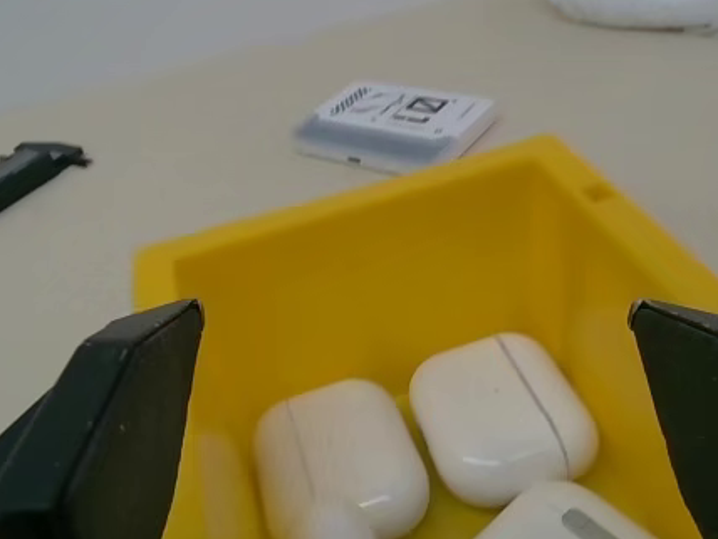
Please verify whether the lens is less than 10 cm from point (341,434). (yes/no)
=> No.
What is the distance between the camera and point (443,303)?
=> Approx. 18.8 cm.
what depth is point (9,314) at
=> Approx. 27.3 cm.
